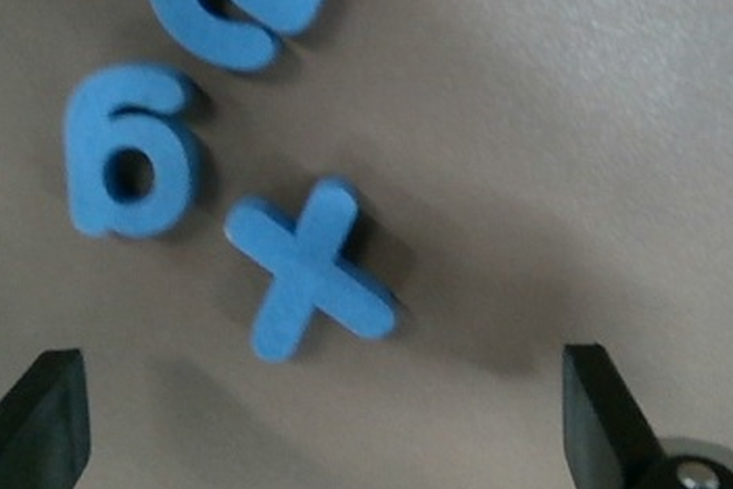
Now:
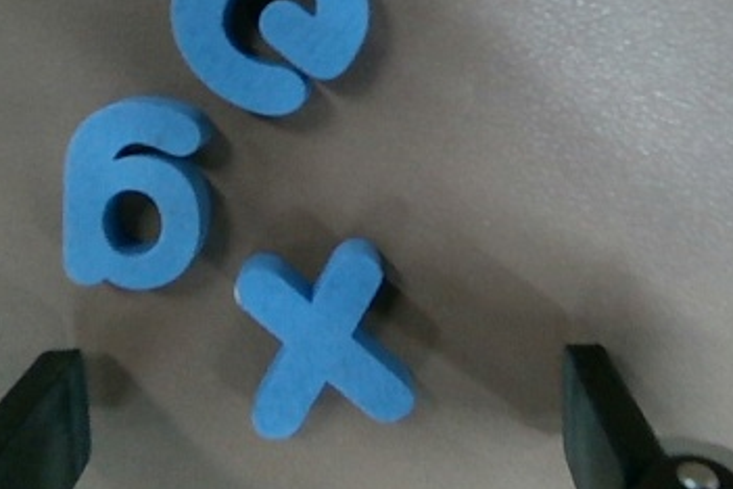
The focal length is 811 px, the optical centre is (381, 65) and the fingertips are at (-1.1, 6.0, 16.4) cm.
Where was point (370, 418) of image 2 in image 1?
[357, 337]
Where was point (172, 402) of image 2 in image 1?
[179, 337]
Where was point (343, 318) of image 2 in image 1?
[325, 247]
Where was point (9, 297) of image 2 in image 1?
[24, 252]
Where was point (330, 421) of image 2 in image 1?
[322, 341]
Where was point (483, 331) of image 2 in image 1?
[457, 258]
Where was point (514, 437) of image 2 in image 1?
[494, 354]
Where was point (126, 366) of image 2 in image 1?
[135, 306]
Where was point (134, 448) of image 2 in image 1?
[150, 384]
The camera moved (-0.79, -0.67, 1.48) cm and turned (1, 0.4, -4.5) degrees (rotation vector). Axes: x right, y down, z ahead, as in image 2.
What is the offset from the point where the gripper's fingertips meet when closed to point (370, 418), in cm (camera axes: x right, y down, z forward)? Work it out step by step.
Same point in image 1: (357, 337)
Lens distortion: small
Without the rotation = (357, 337) rotated by (-1, -0.4, 4.5) degrees = (329, 350)
Parallax in y = 350 - 418 = -68 px
Pixels from centre = 350 - 65 = 285 px
Depth = (focal length * move down - pixels from centre * move ahead) / parallax = (811 * (-0.67) - 285 * 1.48) / (-68) = (-543.37 - 421.8) / (-68) = -965.17 / (-68) = 14.2 cm
Right of the camera = (x - centre x) * depth / focal length = (370 - 381) * 14.2 / 811 = -0.2 cm
Down from the camera = (y - centre y) * depth / focal length = (418 - 65) * 14.2 / 811 = 6.2 cm
Offset = (right, down, depth) - fingertips = (-0.2, 6.2, 14.2) - (-1.1, 6.0, 16.4) = (0.9, 0.2, -2.2) cm
If I closed now, would that point be between the fingertips? yes
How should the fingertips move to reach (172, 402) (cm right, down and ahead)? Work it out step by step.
Same point in image 1: (179, 337)
Lens distortion: small
Without the rotation = (179, 337) rotated by (-1, -0.4, 4.5) degrees = (150, 336)
Parallax in y = 336 - 402 = -66 px
Pixels from centre = 336 - 65 = 271 px
Depth = (focal length * move down - pixels from centre * move ahead) / parallax = (811 * (-0.67) - 271 * 1.48) / (-66) = (-543.37 - 401.08) / (-66) = -944.45 / (-66) = 14.3 cm
Right of the camera = (x - centre x) * depth / focal length = (172 - 381) * 14.3 / 811 = -3.7 cm
Down from the camera = (y - centre y) * depth / focal length = (402 - 65) * 14.3 / 811 = 5.9 cm
Offset = (right, down, depth) - fingertips = (-3.7, 5.9, 14.3) - (-1.1, 6.0, 16.4) = (-2.6, -0.1, -2.1) cm
If I closed now, would that point be between the fingertips? maybe
